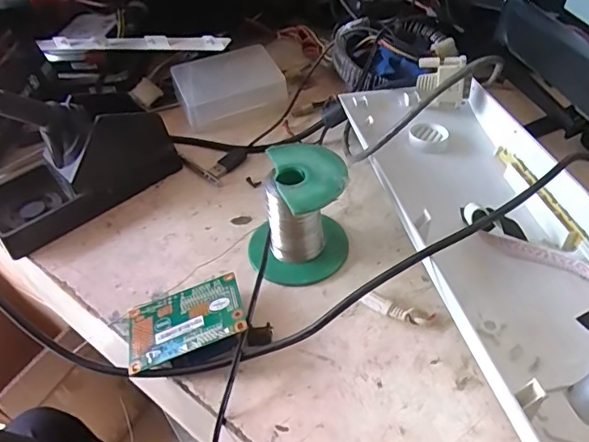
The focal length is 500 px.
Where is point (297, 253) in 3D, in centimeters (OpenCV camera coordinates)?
(0.2, 2.2, 33.8)

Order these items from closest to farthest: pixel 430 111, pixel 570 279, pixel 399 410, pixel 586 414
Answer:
pixel 586 414 → pixel 399 410 → pixel 570 279 → pixel 430 111

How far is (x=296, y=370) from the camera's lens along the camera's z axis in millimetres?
289

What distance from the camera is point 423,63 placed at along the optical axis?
1.261ft

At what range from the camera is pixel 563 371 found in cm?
25.1

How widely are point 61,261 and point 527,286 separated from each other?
311 millimetres

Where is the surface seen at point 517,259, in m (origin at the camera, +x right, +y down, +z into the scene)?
(0.134, 0.023, 0.302)

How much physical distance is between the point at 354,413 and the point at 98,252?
0.22 meters

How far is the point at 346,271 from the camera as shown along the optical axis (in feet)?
1.11

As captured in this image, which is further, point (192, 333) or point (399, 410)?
point (192, 333)

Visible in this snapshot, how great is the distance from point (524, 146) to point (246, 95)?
0.806 ft

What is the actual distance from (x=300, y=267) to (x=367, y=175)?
0.364 ft

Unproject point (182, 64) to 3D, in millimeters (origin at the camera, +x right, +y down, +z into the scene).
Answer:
(-108, -151, 485)

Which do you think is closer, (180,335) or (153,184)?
(180,335)

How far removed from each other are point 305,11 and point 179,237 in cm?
36.2

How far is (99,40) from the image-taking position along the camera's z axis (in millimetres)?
489

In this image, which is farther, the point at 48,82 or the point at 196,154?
the point at 48,82

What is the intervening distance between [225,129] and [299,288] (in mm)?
203

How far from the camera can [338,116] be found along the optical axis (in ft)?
1.37

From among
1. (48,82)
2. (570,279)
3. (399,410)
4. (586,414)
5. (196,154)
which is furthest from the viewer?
(48,82)

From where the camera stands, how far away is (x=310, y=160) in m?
0.32

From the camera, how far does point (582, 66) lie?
0.949 feet

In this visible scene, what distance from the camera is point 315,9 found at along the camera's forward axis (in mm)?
606
